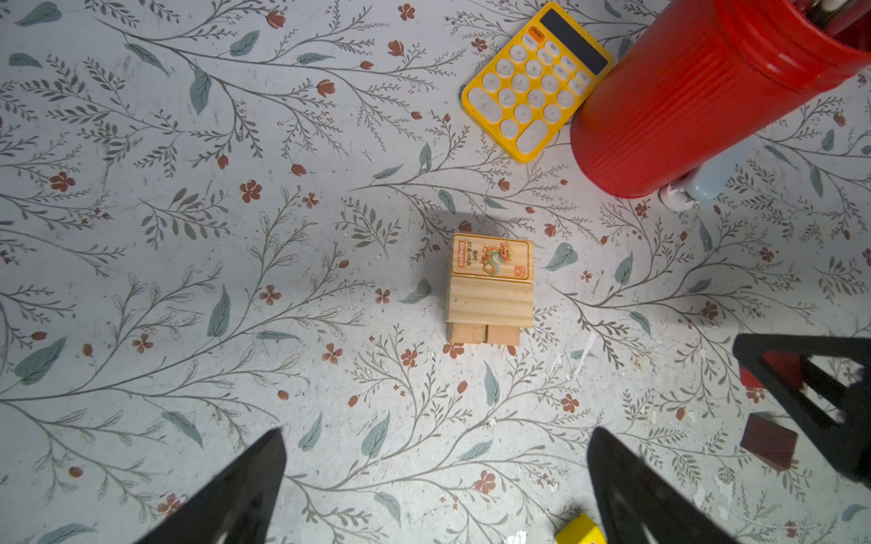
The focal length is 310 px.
Suppose this picture is shown in a mirrored, selfie-style preview. Does the glossy ribbed plastic cup at 697,94 appear on the left or right side of the printed label at 491,258?
A) right B) left
B) left

From the camera's view, is the claim 'the printed label at 491,258 is not left of the glossy ribbed plastic cup at 697,94' mistaken?
A) yes B) no
A) yes

